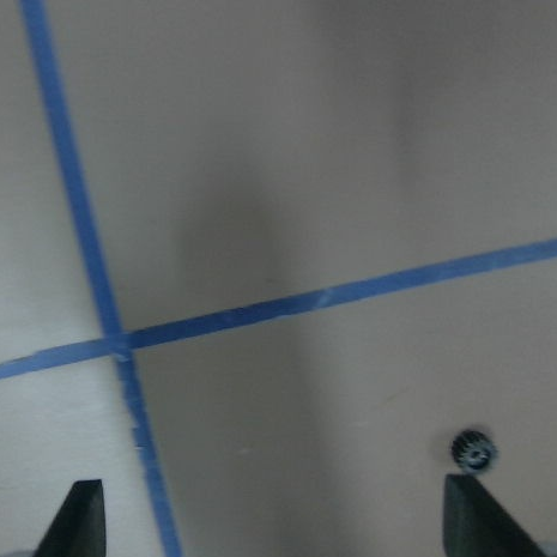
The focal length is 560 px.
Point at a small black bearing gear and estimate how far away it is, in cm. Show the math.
Pixel: (472, 449)
Endpoints: (457, 436), (489, 468)
Apparent size = sqrt((489 - 457)^2 + (468 - 436)^2) = 45 px
Actual size ≈ 2.5 cm
Depth = focal length * actual size / apparent size = 560 * 2.5 / 45 = 31.1 cm
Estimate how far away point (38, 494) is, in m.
0.293
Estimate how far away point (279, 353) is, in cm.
28.2
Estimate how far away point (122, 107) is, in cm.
25.0
